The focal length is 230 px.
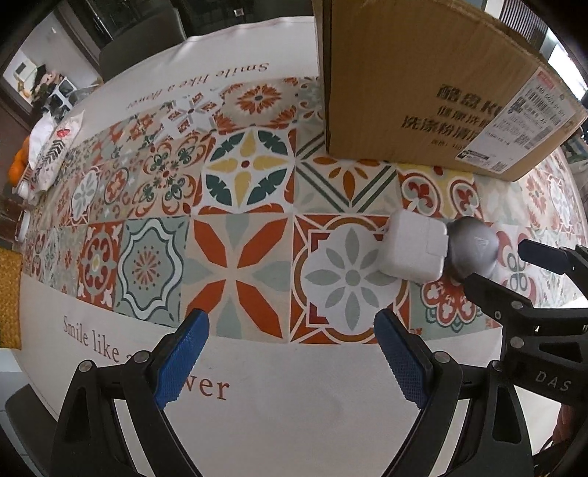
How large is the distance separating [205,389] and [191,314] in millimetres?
97

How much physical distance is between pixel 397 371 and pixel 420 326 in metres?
0.083

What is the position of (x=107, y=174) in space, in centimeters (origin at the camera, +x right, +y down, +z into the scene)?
(-25.6, -10.5, 22.4)

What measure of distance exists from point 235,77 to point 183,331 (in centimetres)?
31.1

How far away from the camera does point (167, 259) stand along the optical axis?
0.180m

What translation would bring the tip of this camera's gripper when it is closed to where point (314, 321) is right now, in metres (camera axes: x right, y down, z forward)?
(0.017, 0.017, 0.024)

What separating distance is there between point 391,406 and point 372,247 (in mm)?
127

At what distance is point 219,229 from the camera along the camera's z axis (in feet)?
0.592

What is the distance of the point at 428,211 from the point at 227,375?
21.1 centimetres

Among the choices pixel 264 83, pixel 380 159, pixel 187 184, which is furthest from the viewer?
pixel 264 83

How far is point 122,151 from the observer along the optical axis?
23.1 cm

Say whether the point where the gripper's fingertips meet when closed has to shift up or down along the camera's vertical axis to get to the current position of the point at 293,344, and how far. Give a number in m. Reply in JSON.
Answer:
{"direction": "down", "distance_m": 0.033}

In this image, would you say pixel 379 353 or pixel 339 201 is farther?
pixel 339 201

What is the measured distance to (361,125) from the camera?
136 millimetres

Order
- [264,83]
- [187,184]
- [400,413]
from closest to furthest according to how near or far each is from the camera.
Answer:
[400,413]
[187,184]
[264,83]

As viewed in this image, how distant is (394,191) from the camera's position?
0.171 m

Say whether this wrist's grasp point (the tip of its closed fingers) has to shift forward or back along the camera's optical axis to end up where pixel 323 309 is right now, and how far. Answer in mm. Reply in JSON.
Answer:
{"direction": "forward", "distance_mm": 26}

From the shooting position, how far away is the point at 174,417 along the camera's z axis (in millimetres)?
144

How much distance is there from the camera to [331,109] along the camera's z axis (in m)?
0.125

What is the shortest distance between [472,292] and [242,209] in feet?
0.594

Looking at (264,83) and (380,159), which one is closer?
(380,159)

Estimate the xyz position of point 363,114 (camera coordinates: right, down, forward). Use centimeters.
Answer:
(4.7, -9.0, 12.5)

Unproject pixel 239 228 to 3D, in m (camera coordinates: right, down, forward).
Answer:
(-0.042, -0.017, 0.178)

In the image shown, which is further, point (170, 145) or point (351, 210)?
point (170, 145)

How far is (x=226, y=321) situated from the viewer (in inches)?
6.35

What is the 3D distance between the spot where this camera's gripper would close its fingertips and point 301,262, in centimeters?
4.4

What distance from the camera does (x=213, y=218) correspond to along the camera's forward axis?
18.3 cm
